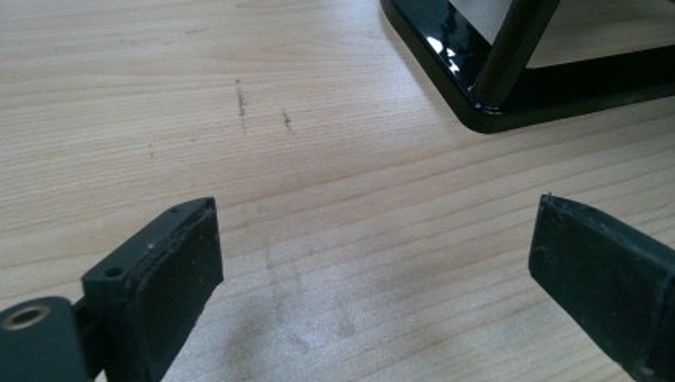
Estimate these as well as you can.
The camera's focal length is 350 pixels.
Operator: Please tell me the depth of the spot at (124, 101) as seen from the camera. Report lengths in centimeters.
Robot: 18cm
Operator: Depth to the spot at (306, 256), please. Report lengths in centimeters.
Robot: 13cm
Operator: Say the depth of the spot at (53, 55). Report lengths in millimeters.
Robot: 198mm
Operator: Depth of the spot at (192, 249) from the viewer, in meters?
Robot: 0.08m
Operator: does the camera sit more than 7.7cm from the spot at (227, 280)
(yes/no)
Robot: yes
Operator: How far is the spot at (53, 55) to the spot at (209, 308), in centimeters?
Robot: 19cm
